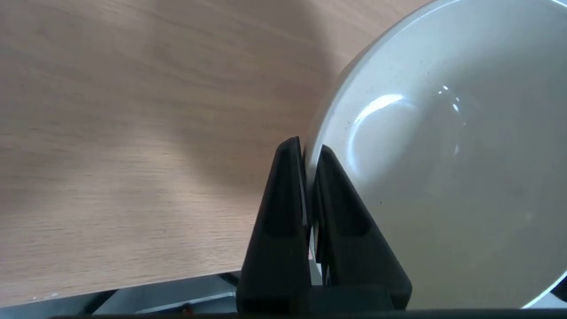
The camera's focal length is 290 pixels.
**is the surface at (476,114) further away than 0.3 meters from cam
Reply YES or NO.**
NO

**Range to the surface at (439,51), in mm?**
137 millimeters

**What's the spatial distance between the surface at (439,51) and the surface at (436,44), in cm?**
0.6 centimeters

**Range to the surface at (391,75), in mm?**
142 millimeters

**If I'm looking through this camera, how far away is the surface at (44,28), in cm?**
11.7 centimeters

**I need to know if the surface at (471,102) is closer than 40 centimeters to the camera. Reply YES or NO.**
YES

